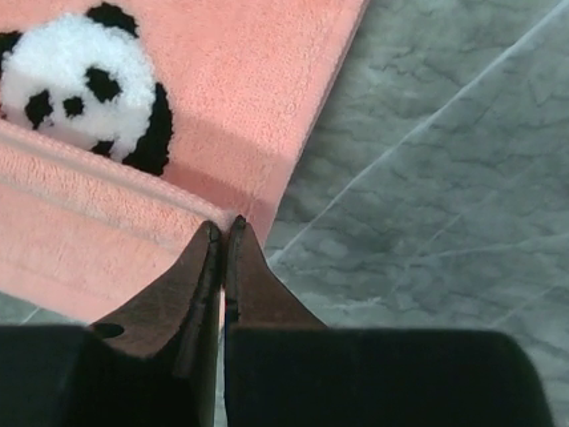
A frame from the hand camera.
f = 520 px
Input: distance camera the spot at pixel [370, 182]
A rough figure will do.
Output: I'd say 18 cm.
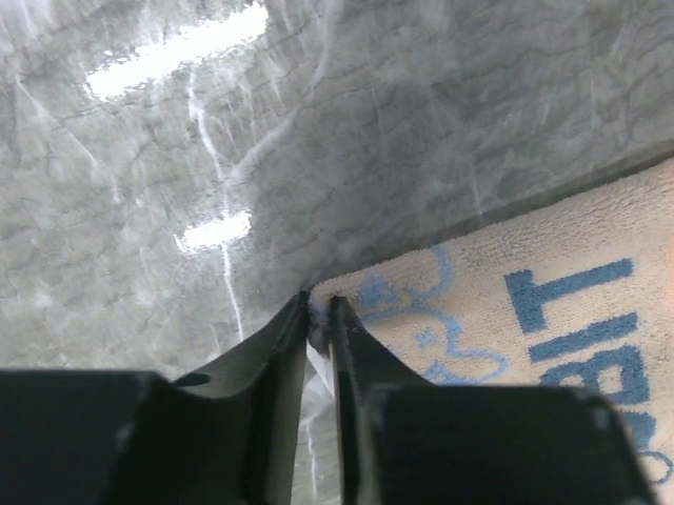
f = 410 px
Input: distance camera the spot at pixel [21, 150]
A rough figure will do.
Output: I'd say 12 cm.
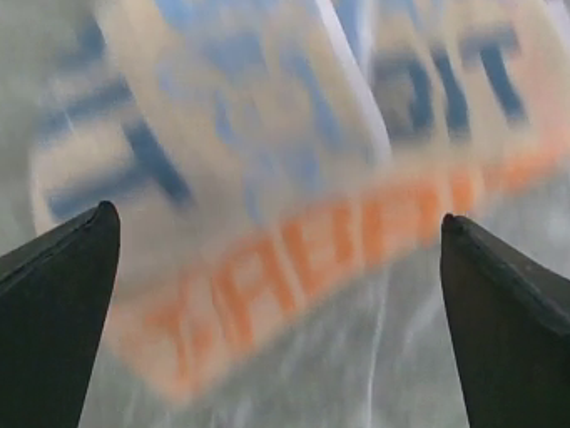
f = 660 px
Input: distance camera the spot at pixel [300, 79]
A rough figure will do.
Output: I'd say 23 cm.
